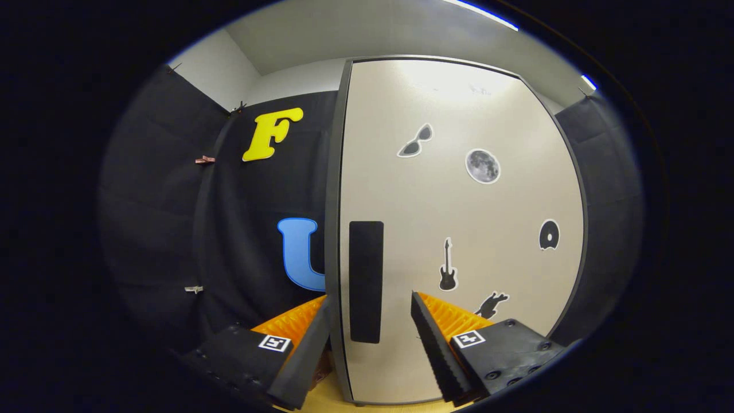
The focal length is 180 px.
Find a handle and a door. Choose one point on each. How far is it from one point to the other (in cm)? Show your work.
Handle: pixel (366, 281), depth: about 16.9 cm
Door: pixel (458, 230), depth: about 17.0 cm
Offset in the image plane: about 10.9 cm
Depth offset = 17.0 - 16.9 = 0.1 cm
Distance = sqrt(offset in the image plane^2 + depth offset^2) = sqrt(10.9^2 + 0.1^2) = 10.9 cm
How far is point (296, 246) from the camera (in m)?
0.633
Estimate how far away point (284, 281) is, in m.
0.617
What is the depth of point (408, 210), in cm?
17.9
